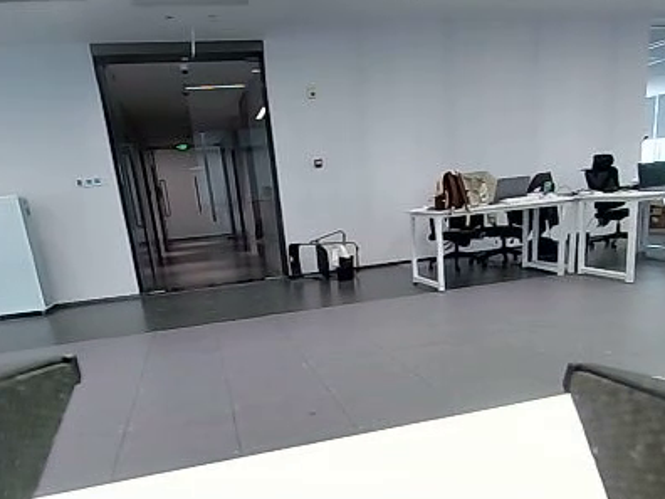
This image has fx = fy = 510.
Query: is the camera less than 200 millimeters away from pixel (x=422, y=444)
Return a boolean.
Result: False
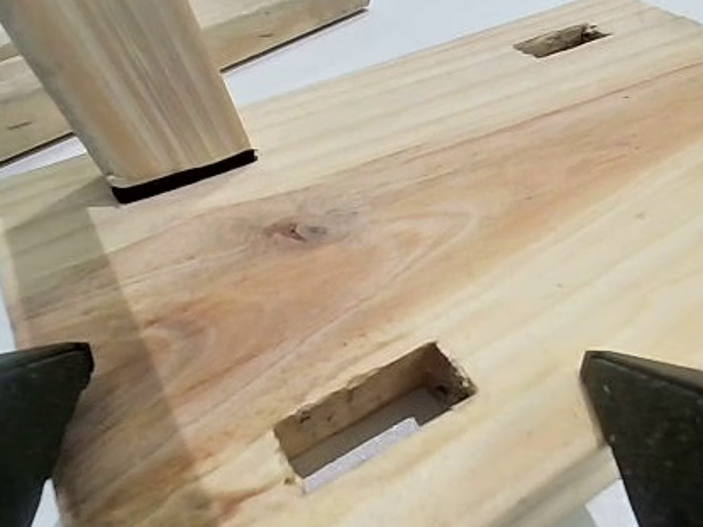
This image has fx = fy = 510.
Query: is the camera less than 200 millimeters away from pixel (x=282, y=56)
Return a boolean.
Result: False
